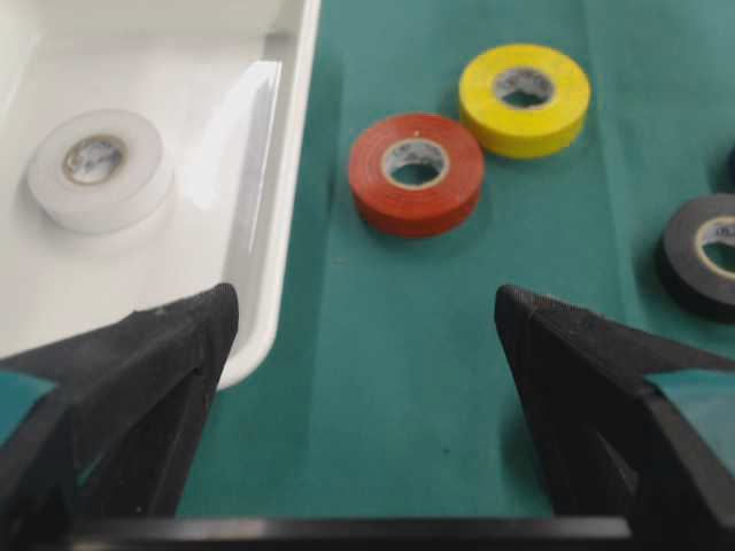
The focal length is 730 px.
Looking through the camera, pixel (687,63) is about 45 centimetres away.
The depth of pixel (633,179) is 41 centimetres.
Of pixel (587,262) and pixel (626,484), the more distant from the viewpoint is pixel (587,262).
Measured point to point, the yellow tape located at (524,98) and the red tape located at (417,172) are 9 centimetres apart.
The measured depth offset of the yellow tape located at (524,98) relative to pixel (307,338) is 7 centimetres.
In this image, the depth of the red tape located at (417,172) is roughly 42 centimetres.
